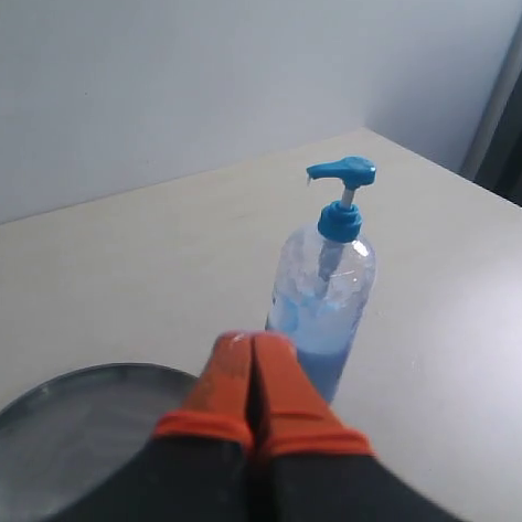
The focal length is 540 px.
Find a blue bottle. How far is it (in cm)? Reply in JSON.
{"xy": [325, 276], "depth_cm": 45.2}
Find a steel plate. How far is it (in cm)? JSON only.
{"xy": [55, 444], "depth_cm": 47.9}
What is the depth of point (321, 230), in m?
0.461
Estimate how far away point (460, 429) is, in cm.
55.2
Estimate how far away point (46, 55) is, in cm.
64.9
